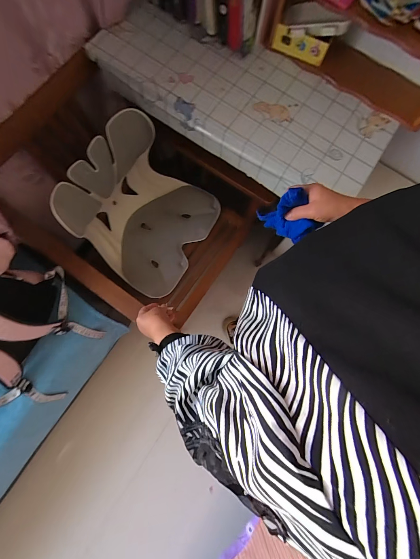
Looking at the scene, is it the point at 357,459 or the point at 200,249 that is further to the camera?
the point at 200,249

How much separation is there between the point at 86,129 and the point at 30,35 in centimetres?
25.7

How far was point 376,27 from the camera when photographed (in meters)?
0.574

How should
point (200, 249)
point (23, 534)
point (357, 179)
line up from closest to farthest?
point (357, 179), point (200, 249), point (23, 534)

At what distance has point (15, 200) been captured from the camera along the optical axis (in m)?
0.806

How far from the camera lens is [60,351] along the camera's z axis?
0.813m

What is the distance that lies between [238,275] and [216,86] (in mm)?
873

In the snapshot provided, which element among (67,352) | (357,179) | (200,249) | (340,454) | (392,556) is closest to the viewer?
(392,556)

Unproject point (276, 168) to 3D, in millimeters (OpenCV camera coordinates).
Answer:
(170, -283, 676)

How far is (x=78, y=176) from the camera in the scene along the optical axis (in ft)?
2.565

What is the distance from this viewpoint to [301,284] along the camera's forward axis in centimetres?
23.1

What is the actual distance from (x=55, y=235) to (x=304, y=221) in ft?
2.683

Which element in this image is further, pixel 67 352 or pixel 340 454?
pixel 67 352

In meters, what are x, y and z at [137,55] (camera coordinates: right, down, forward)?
(-0.192, -0.597, 0.706)

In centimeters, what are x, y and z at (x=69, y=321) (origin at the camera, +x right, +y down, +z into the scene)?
(-43.5, 13.0, 82.3)

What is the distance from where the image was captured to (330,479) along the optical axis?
0.120m

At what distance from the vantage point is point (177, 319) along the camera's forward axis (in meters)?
0.969

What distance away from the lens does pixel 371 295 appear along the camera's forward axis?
0.586 ft

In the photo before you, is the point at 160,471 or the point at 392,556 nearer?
the point at 392,556

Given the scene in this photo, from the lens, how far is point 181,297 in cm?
99.8

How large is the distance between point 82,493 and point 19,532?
27.0 cm

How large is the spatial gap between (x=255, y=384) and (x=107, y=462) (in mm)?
1661

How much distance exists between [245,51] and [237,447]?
914 millimetres
